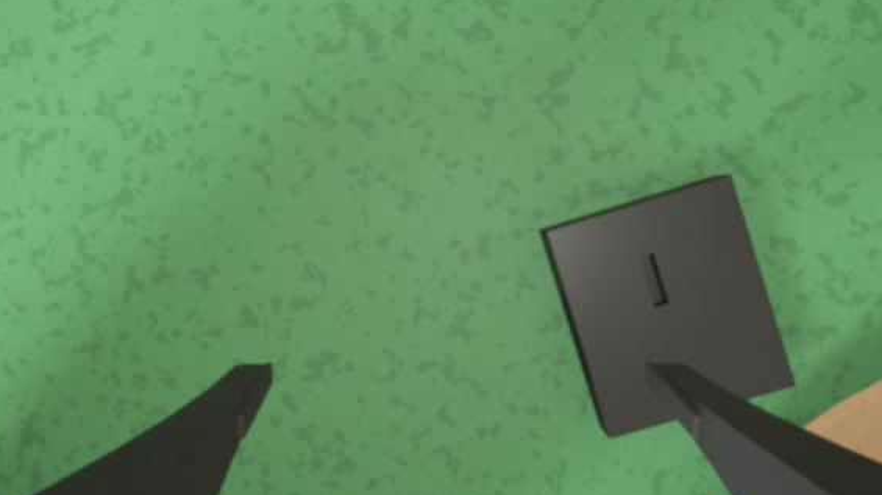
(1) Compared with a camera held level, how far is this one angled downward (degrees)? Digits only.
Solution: 85
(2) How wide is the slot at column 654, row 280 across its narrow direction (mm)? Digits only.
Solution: 4
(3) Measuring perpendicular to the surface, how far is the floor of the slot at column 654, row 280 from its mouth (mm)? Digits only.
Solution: 4
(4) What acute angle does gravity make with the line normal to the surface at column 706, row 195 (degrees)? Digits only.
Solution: 0
